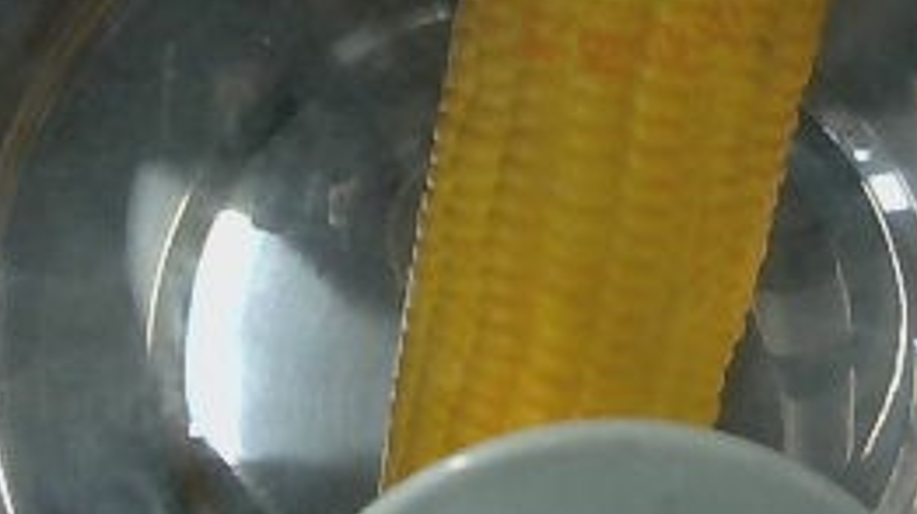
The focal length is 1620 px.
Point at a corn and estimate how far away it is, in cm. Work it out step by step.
Location: (631, 57)
Edges: (439, 125), (779, 190)
Size in pixels = √((779 − 439)² + (190 − 125)²) = 346 px
Actual size ≈ 4.9 cm
Distance = focal length × actual size ÷ size in pixels = 1620 × 4.9 ÷ 346 = 22.9 cm
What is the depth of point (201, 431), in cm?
27.9
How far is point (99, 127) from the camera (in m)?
0.243
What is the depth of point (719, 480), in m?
0.149
